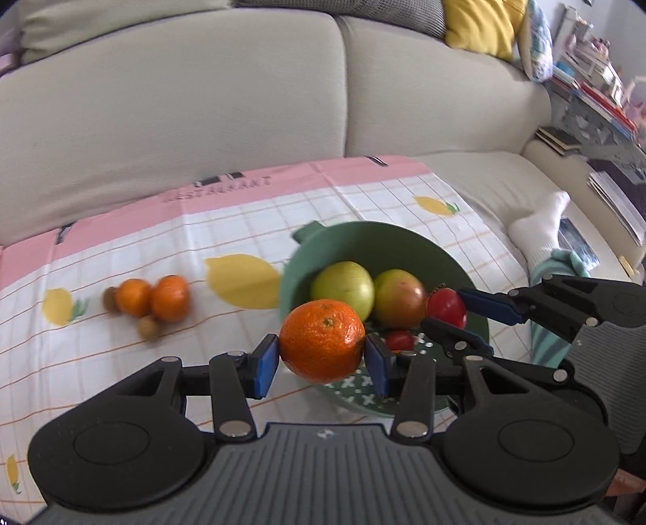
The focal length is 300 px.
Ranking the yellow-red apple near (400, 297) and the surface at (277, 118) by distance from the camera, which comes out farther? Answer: the surface at (277, 118)
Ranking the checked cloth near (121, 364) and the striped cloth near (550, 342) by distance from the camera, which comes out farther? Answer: the striped cloth
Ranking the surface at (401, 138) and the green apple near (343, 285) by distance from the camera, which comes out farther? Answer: the surface at (401, 138)
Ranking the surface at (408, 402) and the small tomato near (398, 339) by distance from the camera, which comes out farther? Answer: the small tomato near (398, 339)
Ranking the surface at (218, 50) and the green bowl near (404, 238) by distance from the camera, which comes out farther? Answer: the surface at (218, 50)
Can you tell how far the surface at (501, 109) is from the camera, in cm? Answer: around 71.1 centimetres
